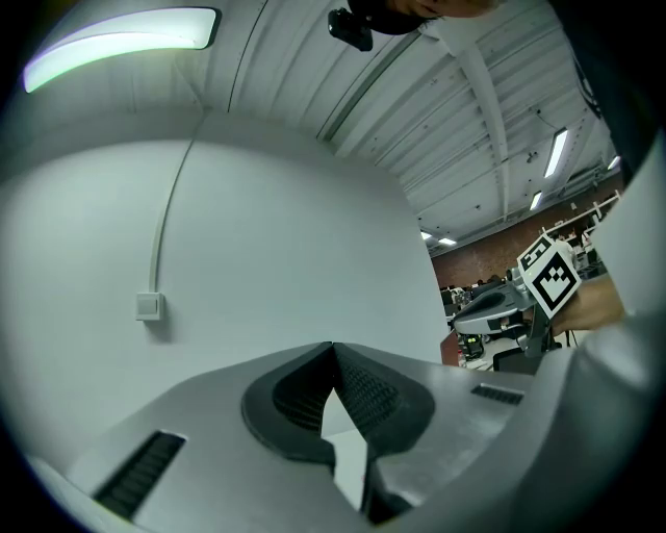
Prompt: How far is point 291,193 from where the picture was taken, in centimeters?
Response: The estimated depth of point 291,193 from the camera is 80.4 cm.

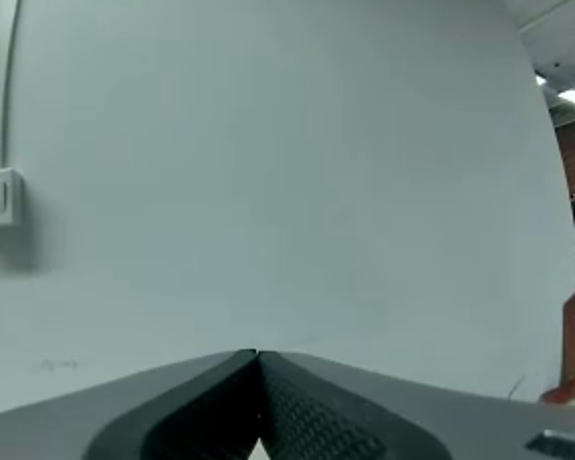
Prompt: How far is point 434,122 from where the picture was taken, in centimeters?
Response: The estimated depth of point 434,122 from the camera is 79.7 cm.

